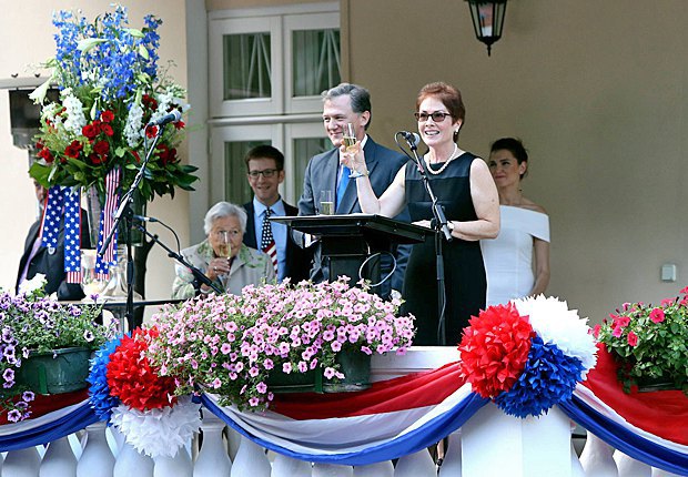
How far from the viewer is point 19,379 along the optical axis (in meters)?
6.80

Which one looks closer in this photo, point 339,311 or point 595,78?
point 339,311

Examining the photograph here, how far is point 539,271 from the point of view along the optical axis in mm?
12026

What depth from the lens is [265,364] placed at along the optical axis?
239 inches

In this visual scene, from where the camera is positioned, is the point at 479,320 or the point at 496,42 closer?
the point at 479,320

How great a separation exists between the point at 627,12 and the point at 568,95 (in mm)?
668

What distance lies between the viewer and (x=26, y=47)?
47.5 feet

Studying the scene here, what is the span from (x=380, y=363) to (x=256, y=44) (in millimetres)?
8569

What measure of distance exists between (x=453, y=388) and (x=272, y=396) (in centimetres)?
52

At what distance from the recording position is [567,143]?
13.6m

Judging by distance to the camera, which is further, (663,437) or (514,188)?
(514,188)

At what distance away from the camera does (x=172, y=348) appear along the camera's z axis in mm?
6280

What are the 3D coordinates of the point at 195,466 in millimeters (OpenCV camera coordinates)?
(-451, 694, 6696)

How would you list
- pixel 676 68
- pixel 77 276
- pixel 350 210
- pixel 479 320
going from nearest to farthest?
pixel 479 320 → pixel 350 210 → pixel 77 276 → pixel 676 68

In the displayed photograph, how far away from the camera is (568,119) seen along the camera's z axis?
44.7ft

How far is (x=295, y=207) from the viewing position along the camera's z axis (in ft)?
43.5

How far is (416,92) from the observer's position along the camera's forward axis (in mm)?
14115

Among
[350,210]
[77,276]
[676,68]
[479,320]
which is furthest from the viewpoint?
[676,68]

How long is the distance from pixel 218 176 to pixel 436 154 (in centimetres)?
590

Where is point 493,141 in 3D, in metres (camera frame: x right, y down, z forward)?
(0.94, -0.61, 13.80)

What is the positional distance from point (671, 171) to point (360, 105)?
15.0ft

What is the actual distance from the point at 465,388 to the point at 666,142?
24.6 feet

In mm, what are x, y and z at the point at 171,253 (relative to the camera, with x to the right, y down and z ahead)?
(-644, 56, 8215)
